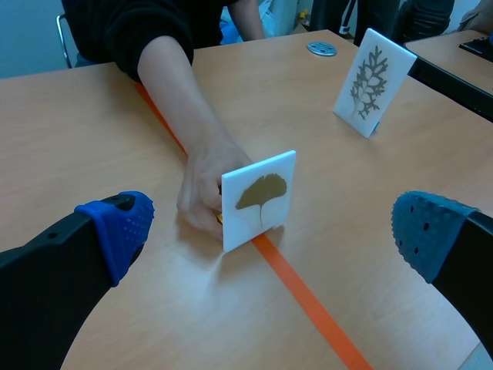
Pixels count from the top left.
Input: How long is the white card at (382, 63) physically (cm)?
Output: 14.1
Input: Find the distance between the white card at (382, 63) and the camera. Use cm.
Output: 45.0
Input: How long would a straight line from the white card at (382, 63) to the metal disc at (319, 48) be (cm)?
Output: 31.2
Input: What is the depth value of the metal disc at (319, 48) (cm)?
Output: 72.2
